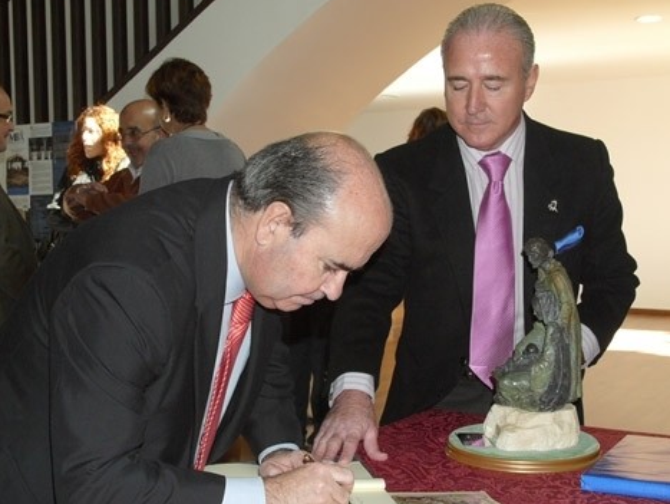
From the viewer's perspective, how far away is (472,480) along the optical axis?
1608 mm

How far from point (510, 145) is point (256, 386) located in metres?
0.91

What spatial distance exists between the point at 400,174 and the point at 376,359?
1.53ft

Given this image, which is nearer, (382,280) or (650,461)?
(650,461)

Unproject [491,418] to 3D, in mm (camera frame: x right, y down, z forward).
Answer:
(286, 304, 1749)

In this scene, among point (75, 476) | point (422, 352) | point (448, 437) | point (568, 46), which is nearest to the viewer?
point (75, 476)

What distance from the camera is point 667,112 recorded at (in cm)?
1268

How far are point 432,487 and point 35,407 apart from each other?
0.65 meters

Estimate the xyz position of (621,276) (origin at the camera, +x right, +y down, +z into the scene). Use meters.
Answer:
(0.66, 0.06, 2.23)

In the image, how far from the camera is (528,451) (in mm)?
1697

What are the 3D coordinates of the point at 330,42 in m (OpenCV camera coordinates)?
(-0.02, -1.07, 4.94)

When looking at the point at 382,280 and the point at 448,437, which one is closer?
the point at 448,437

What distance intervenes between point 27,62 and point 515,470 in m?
5.28

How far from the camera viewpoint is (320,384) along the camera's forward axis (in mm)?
3774

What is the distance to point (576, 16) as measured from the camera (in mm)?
8693

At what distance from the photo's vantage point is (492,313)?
2.13 meters

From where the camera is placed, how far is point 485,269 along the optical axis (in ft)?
7.03

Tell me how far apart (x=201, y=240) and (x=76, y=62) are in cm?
472

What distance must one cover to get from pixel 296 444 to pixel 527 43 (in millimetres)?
999

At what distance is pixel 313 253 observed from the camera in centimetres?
137

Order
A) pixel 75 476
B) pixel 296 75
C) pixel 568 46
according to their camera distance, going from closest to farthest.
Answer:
1. pixel 75 476
2. pixel 296 75
3. pixel 568 46

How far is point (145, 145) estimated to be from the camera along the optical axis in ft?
12.1

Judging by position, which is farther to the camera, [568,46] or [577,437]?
[568,46]
